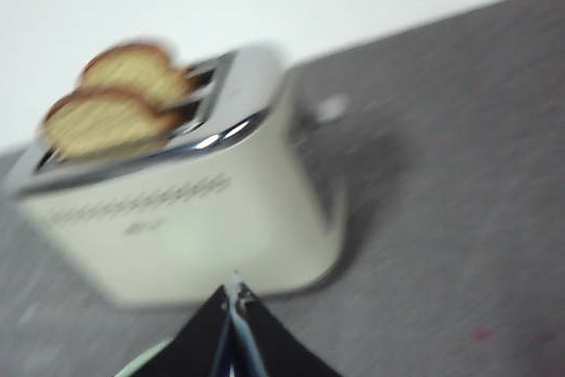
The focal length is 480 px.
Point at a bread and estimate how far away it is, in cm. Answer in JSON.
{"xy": [87, 123], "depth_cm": 36.0}
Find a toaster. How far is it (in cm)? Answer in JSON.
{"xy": [157, 222], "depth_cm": 36.8}
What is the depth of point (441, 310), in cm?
35.9
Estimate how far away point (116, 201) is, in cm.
36.1
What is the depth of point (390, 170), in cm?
49.7
